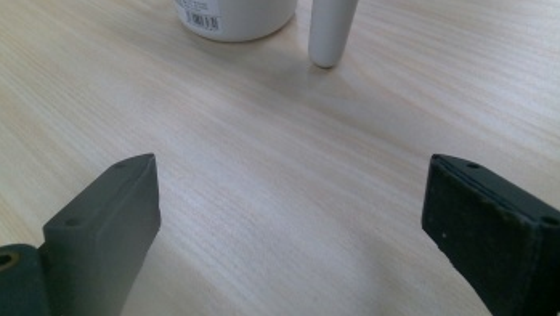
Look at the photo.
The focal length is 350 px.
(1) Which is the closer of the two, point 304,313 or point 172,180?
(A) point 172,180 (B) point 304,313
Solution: (B) point 304,313
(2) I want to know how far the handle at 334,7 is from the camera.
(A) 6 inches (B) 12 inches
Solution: (A) 6 inches
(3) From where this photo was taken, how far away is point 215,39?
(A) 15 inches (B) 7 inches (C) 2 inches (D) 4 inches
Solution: (B) 7 inches
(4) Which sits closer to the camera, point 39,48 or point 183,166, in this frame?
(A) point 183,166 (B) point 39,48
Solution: (A) point 183,166
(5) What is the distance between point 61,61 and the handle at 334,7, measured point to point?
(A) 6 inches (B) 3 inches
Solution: (A) 6 inches
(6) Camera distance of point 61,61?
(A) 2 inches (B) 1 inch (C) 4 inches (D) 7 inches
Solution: (D) 7 inches
